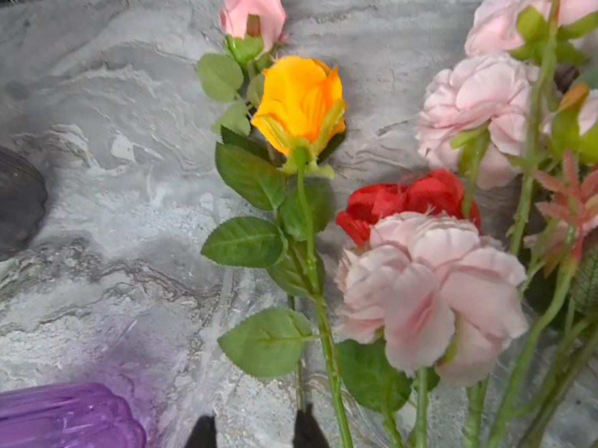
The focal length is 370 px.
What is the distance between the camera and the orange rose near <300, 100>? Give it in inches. I'd estimate 9.8 in.
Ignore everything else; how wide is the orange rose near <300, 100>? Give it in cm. Around 5.8 cm, I'd say.
